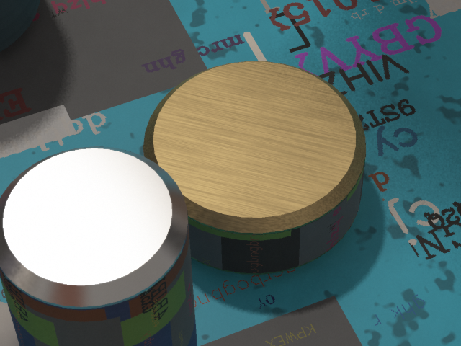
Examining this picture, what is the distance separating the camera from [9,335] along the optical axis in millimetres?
428

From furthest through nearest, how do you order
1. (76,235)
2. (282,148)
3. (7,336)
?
(282,148) → (7,336) → (76,235)

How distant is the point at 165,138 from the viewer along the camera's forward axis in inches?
19.02

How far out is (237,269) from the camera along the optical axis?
0.479m

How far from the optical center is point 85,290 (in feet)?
1.066

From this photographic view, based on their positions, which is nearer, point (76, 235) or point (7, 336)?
point (76, 235)

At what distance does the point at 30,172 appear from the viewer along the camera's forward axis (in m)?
0.348

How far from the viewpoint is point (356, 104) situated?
0.538 meters

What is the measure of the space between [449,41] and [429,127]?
51 mm

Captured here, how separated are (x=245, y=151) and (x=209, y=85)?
36mm

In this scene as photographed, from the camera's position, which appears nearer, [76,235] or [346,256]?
[76,235]

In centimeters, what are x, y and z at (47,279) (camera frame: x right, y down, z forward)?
(-4.7, 2.7, 32.6)

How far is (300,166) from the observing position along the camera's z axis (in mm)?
473

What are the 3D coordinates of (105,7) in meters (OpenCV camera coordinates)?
(-0.057, -0.075, 0.577)

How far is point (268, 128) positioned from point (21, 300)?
0.569 feet

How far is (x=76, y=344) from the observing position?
341 millimetres

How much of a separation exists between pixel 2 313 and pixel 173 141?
0.313ft

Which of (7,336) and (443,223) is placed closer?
(7,336)

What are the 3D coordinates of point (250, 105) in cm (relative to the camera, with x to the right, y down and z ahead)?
(0.8, -2.6, 49.2)

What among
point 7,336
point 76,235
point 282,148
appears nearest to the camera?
point 76,235

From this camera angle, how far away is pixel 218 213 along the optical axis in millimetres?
461

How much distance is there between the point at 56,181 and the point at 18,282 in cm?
3.2

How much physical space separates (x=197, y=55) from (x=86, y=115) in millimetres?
58
